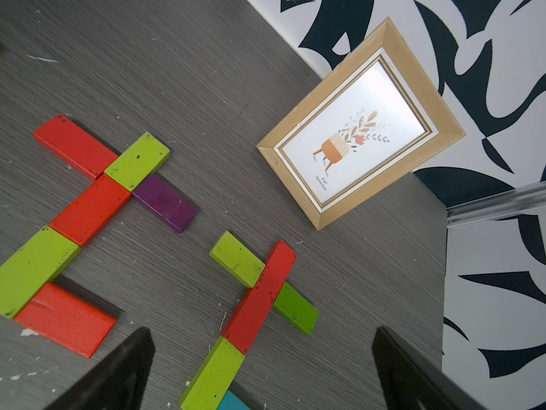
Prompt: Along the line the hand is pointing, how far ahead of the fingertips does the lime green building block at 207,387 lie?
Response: 5.4cm

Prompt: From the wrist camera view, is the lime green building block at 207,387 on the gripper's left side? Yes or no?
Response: yes

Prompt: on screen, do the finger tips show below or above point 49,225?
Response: below

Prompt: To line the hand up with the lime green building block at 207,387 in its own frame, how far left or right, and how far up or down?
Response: 5.4cm to the left / 14.0cm down

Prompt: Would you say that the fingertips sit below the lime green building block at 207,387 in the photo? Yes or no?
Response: no

